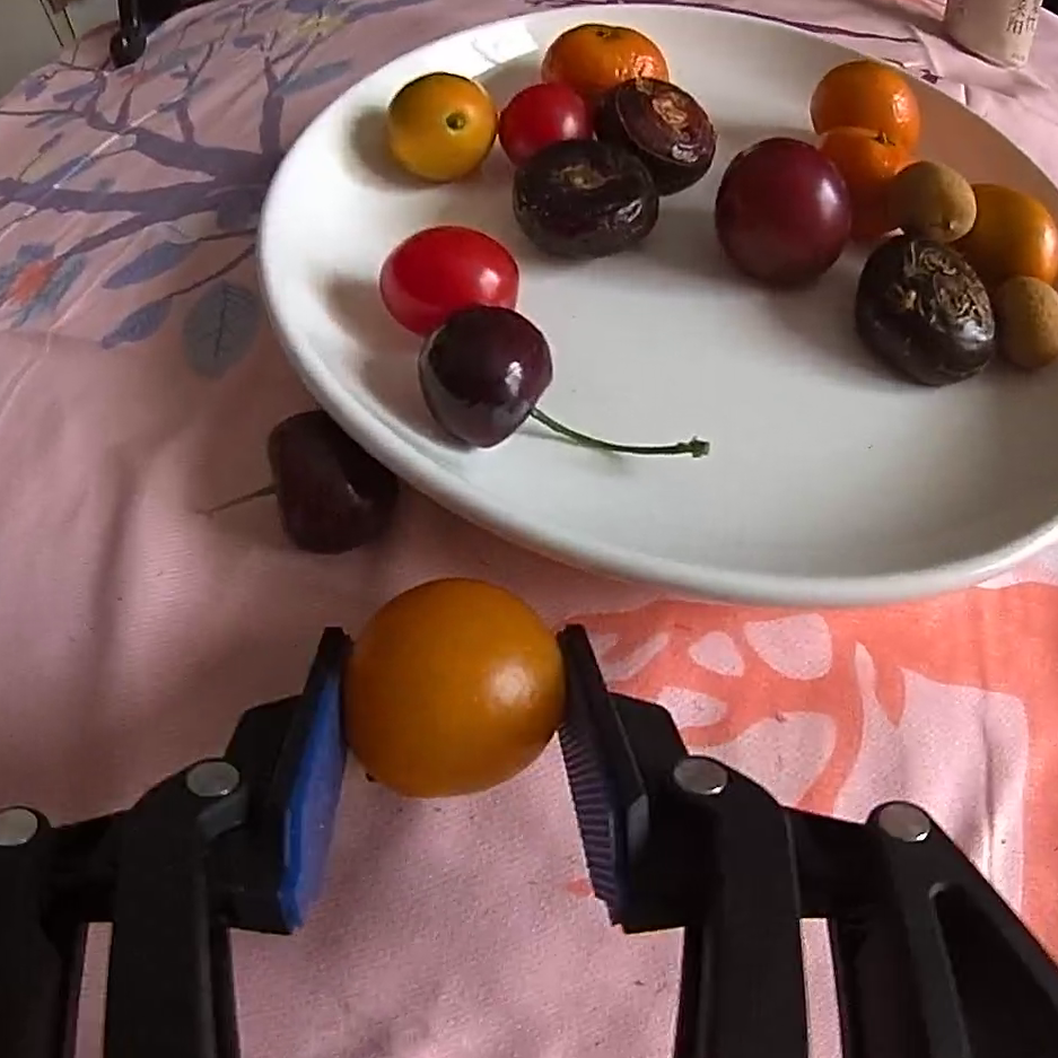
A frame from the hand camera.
[request] narrower than 1 cm, the orange at 455,687? True or false?
[reply] false
[request] Quick one: the orange at 455,687 or the cherry at 329,498, which is farther out from the camera? Reply in plain English.
[reply] The cherry.
